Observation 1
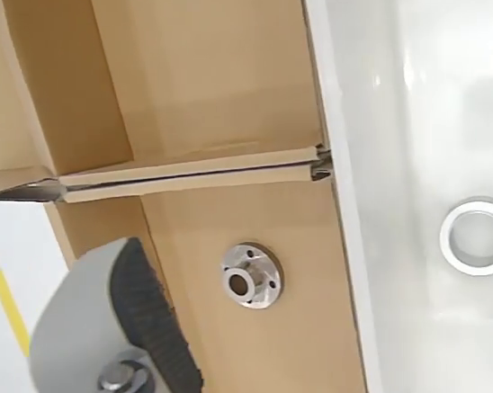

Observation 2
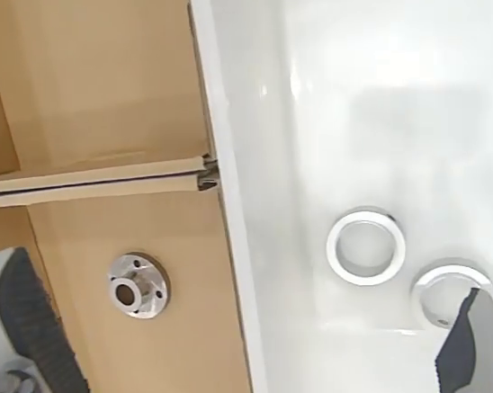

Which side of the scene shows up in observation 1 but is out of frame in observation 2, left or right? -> left
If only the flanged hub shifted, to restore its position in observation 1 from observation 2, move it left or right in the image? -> right
